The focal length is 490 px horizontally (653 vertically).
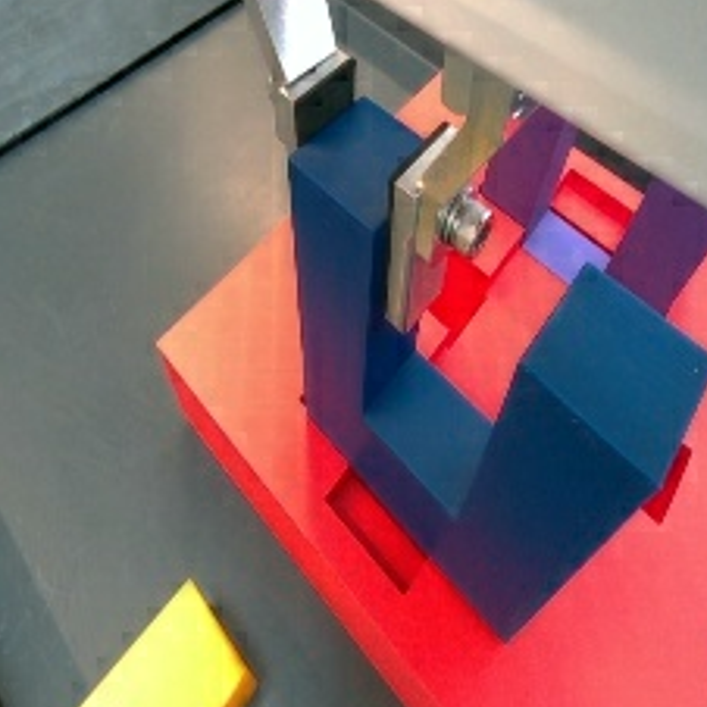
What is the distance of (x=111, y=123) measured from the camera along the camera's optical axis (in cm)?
35.9

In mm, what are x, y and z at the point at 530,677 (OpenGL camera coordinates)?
(61, -84, -168)

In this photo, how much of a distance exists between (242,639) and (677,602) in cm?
17.6

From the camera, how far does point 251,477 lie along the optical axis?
205mm

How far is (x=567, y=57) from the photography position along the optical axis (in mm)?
64

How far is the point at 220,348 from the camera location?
0.218 metres

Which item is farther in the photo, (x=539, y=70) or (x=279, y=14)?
(x=279, y=14)

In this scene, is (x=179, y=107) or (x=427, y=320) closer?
(x=427, y=320)

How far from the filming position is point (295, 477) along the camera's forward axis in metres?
0.195

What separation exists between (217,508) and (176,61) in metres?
0.292

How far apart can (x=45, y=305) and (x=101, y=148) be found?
0.107 metres

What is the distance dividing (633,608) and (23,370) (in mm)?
310

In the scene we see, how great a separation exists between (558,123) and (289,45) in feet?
0.459

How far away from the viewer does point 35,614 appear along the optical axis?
21.8 cm

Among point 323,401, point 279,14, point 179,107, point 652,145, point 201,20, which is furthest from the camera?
point 201,20

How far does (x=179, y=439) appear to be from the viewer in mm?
257

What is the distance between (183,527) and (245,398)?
69 mm

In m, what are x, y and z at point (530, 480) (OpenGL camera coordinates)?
(0.045, -0.024, -0.125)

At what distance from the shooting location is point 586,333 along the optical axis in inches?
4.42

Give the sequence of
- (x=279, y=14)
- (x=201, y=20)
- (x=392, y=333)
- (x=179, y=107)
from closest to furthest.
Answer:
(x=279, y=14) → (x=392, y=333) → (x=179, y=107) → (x=201, y=20)

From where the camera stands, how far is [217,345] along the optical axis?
0.219 meters

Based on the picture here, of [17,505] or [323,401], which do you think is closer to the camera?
[323,401]

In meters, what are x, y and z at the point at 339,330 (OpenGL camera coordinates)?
(-0.005, 0.006, -0.161)
